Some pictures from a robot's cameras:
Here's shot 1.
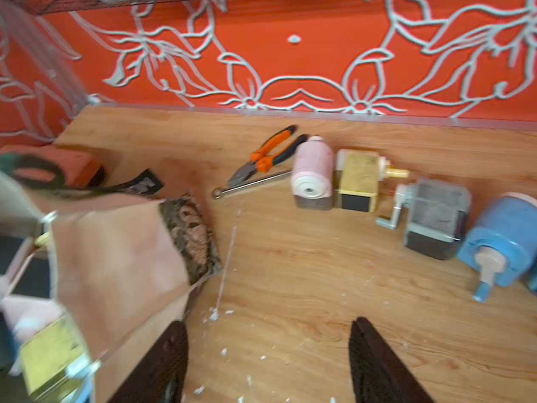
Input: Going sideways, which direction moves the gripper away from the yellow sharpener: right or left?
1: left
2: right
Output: 1
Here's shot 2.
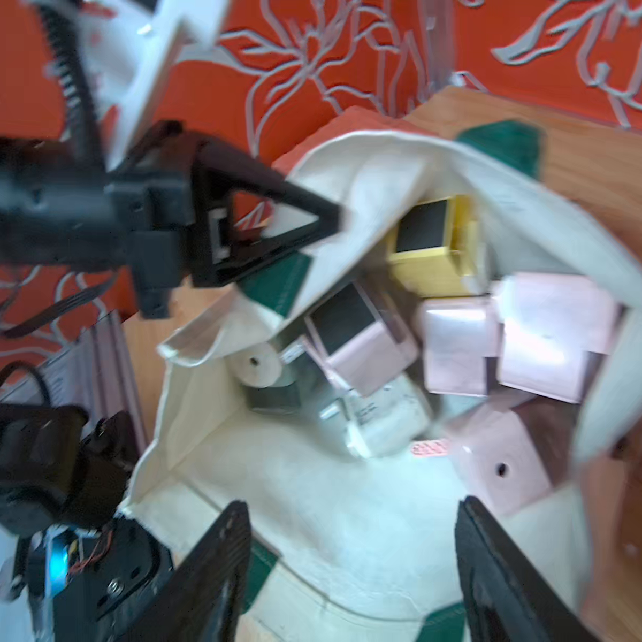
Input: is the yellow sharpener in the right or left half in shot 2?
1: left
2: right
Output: 2
